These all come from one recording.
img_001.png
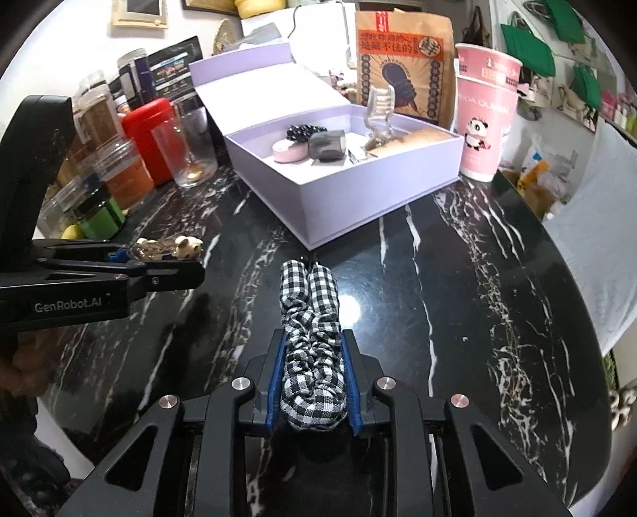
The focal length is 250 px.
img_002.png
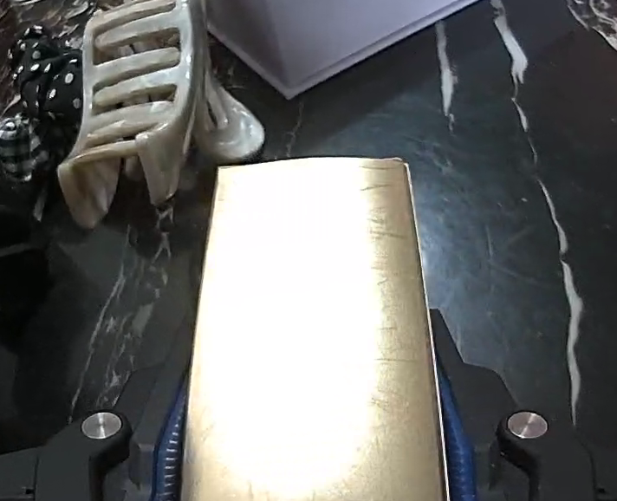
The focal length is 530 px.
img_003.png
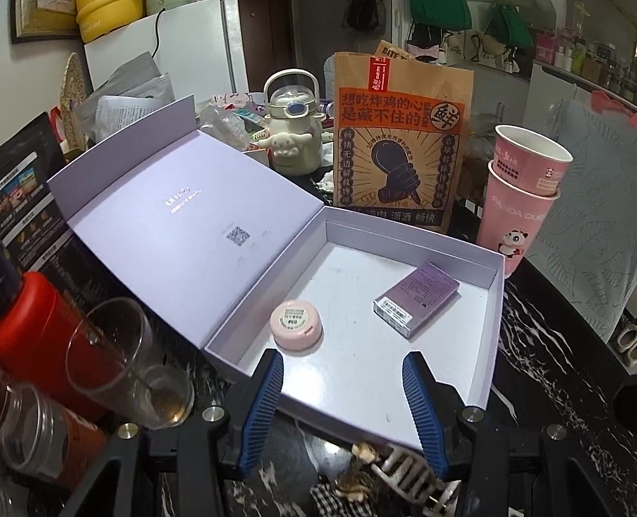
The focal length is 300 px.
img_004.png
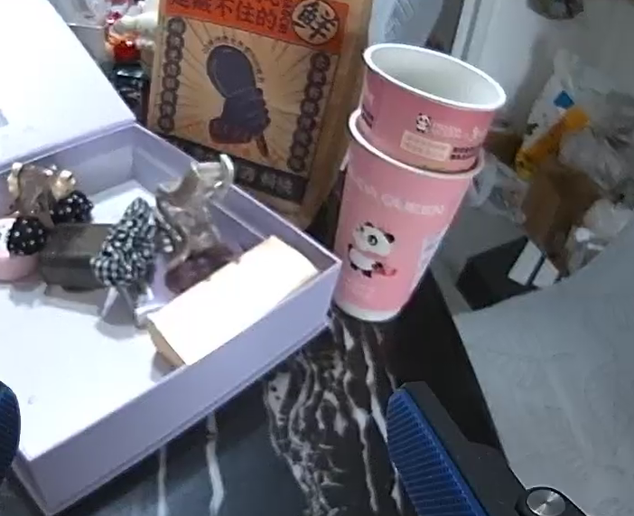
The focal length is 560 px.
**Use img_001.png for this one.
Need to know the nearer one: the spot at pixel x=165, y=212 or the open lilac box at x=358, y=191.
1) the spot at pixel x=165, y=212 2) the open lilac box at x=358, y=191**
2) the open lilac box at x=358, y=191

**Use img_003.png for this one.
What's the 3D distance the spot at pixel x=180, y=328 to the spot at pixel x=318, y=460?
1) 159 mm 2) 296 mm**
1) 159 mm

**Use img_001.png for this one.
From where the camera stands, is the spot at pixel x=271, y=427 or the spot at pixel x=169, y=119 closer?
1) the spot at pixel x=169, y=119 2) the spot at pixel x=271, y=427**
2) the spot at pixel x=271, y=427

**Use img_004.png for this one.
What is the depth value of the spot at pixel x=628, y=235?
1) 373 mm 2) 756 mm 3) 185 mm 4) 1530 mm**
2) 756 mm

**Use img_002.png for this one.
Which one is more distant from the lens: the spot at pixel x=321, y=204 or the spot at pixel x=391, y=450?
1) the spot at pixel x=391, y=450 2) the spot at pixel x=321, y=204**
2) the spot at pixel x=321, y=204

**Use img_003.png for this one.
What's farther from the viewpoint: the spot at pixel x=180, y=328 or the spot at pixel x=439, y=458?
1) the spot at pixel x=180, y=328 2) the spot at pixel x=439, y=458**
1) the spot at pixel x=180, y=328

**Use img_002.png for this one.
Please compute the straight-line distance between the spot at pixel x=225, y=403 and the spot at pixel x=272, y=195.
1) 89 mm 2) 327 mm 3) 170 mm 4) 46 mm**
4) 46 mm

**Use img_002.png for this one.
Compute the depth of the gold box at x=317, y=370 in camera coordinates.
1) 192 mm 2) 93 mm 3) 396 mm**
2) 93 mm

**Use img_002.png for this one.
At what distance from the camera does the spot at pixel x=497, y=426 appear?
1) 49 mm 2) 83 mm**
2) 83 mm

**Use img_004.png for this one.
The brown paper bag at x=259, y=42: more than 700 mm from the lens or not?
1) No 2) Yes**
1) No

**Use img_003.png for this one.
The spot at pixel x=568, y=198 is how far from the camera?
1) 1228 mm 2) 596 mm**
2) 596 mm

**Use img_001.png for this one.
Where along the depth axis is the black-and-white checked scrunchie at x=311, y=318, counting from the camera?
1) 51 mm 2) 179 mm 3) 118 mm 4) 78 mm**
3) 118 mm

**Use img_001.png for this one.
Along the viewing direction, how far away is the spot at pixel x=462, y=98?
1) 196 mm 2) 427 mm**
1) 196 mm

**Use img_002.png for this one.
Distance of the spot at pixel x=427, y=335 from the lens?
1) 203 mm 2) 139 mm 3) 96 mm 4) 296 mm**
3) 96 mm

